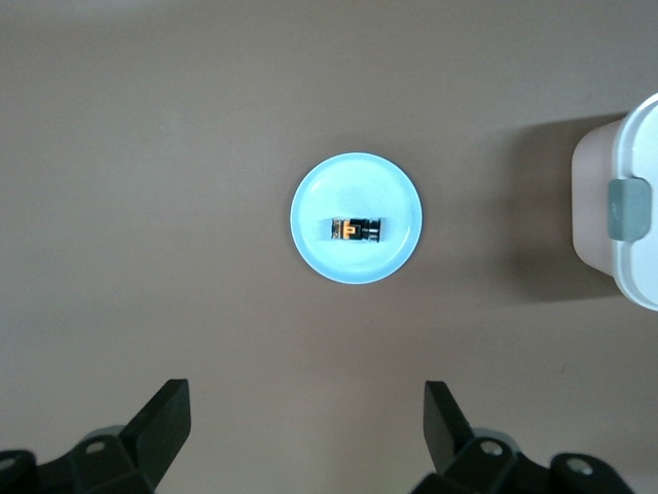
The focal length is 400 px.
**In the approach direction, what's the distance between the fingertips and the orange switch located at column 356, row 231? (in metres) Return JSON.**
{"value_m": 0.39}

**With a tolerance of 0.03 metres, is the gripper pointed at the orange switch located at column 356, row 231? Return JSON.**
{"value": false}

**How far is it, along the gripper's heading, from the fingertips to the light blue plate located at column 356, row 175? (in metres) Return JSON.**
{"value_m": 0.42}

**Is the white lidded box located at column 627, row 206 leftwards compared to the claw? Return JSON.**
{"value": false}

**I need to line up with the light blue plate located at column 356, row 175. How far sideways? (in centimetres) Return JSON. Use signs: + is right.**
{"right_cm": 4}

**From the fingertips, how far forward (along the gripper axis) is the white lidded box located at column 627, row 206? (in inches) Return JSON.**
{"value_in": 10}

